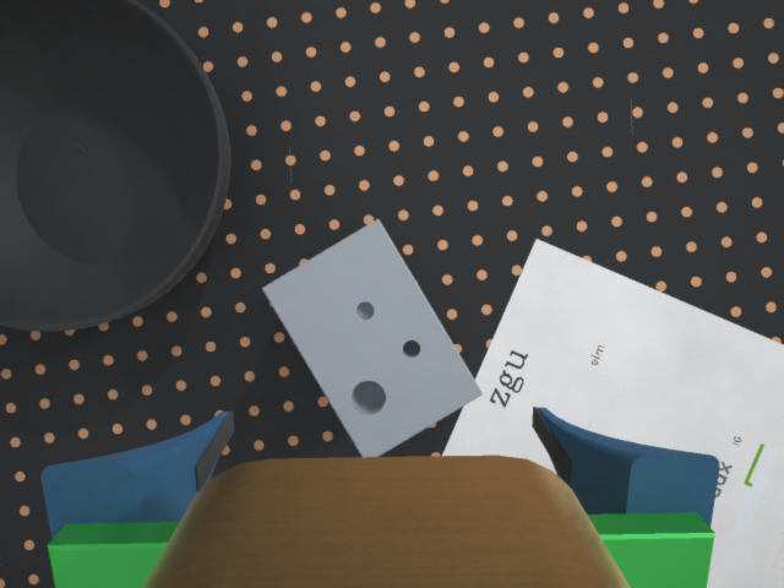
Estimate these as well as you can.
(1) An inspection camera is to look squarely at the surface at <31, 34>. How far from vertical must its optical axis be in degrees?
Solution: 56
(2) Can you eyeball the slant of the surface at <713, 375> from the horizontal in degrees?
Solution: 0
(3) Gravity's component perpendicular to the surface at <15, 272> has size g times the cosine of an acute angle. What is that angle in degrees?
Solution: 44
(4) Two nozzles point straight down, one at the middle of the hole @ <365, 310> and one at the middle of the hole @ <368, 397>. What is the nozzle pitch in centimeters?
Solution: 3
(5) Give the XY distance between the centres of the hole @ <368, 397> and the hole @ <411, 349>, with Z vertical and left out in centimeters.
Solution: 2
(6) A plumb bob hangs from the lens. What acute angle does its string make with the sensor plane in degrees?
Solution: 89
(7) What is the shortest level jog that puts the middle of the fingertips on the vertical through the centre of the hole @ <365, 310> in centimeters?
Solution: 3
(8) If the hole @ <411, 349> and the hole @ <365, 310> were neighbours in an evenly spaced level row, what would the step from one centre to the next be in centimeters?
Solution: 2
